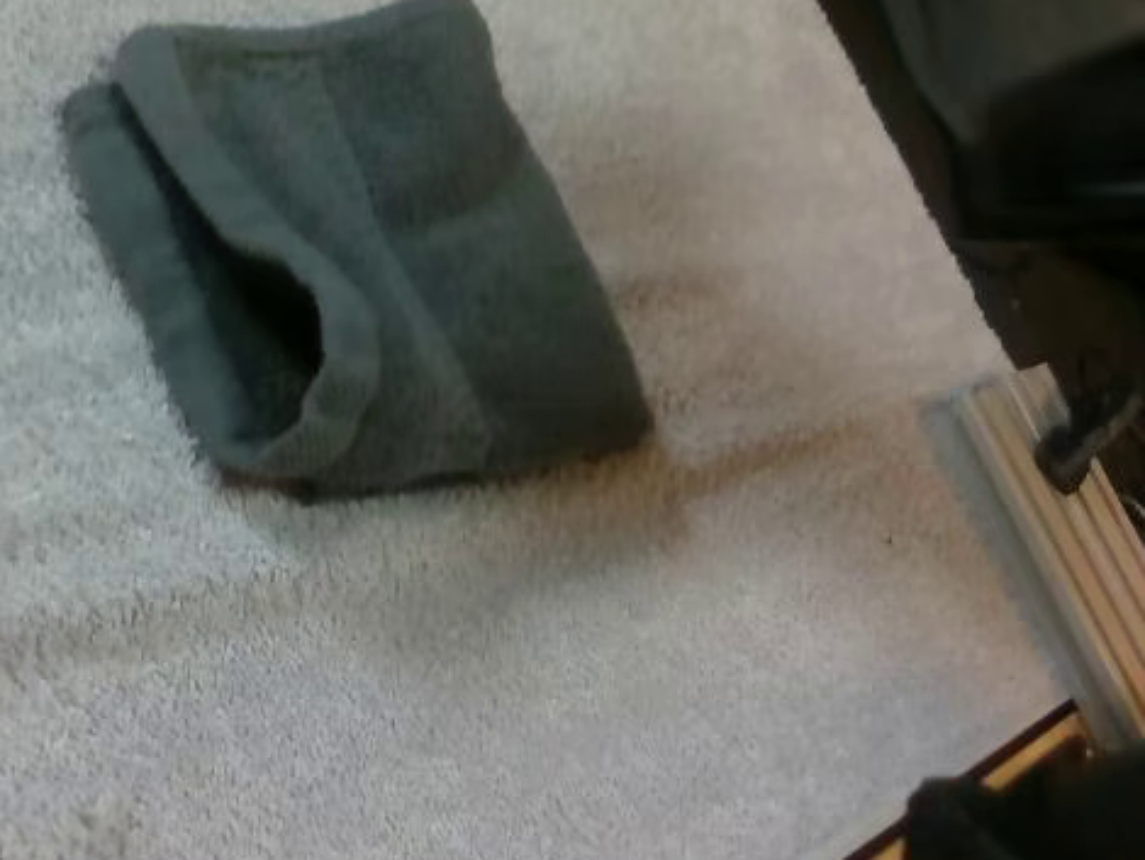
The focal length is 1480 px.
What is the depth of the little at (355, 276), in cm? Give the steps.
Real span ≈ 13.8 cm
Edges: (243, 26), (448, 482)
Apparent span = √((448 − 243)² + (482 − 26)²) = 500 px
Depth = focal length × real span ÷ apparent span = 1480 × 13.8 ÷ 500 = 40.8 cm
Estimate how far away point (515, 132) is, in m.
0.46
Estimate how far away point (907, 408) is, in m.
0.59
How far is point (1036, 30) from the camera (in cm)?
116.3
